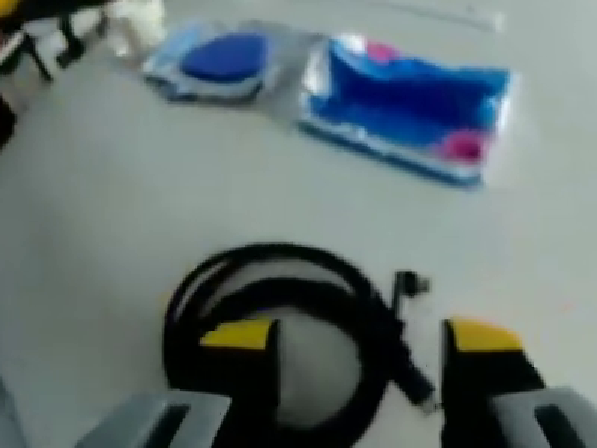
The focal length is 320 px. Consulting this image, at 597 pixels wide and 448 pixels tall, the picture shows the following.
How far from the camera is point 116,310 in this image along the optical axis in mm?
174

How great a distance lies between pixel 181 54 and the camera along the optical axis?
31.5 cm

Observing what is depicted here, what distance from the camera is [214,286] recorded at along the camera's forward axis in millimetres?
161

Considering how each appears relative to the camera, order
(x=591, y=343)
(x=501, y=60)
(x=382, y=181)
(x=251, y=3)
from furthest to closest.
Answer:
1. (x=251, y=3)
2. (x=501, y=60)
3. (x=382, y=181)
4. (x=591, y=343)

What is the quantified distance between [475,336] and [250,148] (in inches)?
7.12

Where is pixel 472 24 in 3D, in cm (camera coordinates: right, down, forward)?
(17.7, -20.7, 25.0)

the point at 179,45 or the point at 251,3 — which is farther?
the point at 251,3

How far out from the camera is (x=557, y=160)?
15.1cm

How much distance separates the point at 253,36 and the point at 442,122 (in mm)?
219

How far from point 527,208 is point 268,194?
150mm

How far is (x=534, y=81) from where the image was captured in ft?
0.621

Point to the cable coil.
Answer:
(280,331)

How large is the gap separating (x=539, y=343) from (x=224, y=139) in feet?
0.767

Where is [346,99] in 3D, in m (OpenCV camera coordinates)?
(0.031, -0.083, 0.202)

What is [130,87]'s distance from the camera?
0.329 m

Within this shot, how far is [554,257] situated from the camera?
12.6cm

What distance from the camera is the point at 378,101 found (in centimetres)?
19.3

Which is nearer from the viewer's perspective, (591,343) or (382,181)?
(591,343)
